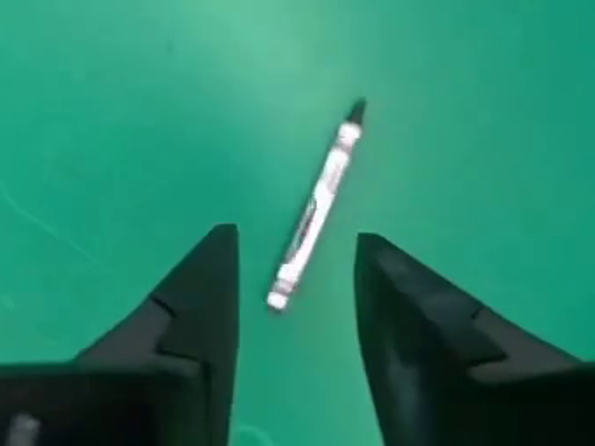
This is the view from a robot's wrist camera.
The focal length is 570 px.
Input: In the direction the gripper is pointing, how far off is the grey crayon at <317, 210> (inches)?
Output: approximately 3.9 inches
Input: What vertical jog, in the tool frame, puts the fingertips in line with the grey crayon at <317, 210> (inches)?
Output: down by 1.4 inches
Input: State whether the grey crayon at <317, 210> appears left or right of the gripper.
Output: right
